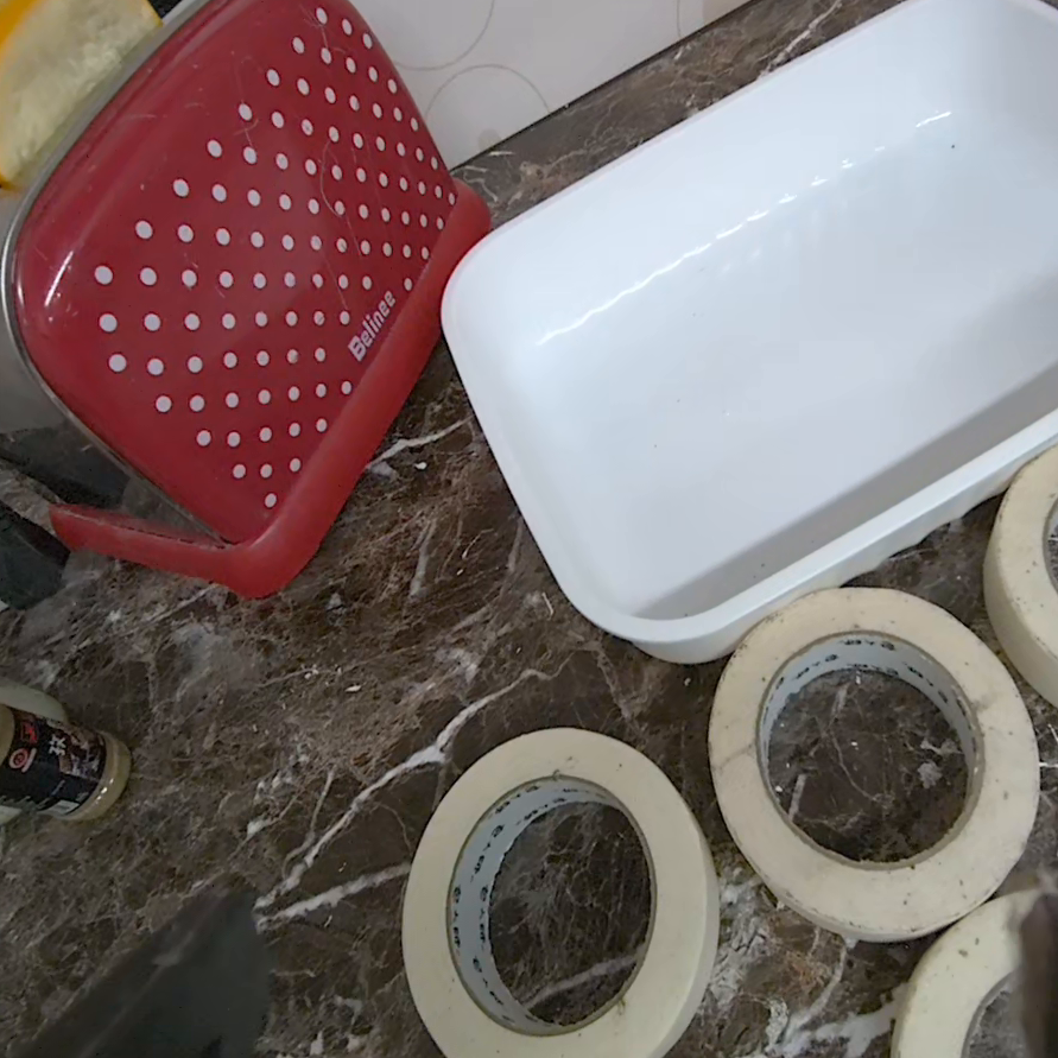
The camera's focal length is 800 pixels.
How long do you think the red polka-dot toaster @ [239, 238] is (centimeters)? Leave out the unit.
30.5

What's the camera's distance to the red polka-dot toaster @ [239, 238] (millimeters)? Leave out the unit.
354

